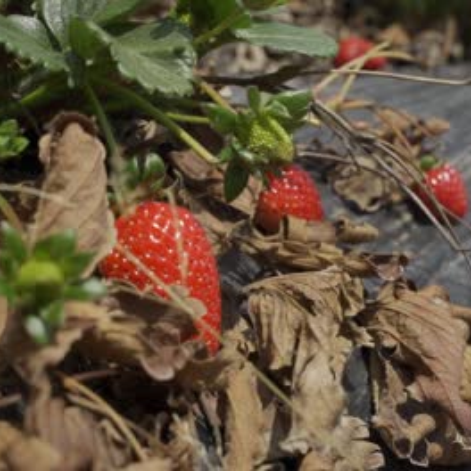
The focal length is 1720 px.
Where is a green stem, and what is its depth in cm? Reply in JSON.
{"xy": [161, 118], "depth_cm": 50.7}
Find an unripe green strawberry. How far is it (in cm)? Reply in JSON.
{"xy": [268, 141], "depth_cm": 49.7}
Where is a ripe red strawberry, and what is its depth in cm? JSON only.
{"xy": [168, 257], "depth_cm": 46.8}
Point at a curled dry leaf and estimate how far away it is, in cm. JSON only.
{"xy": [307, 347], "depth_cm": 48.1}
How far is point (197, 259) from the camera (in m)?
0.473
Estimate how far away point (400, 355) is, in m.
0.515
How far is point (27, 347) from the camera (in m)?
0.405
